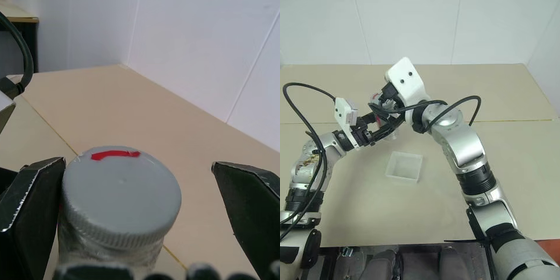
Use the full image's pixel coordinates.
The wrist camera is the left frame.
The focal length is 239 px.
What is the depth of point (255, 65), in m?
0.558
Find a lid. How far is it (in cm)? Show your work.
Pixel: (120, 196)
Endpoints: (63, 197), (180, 197)
Apparent span = 180 - 63 = 117 px
True span ≈ 4.1 cm
Distance = focal length * true span / apparent span = 239 * 4.1 / 117 = 8.4 cm
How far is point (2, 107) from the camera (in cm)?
10.7
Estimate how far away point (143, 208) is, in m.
0.078
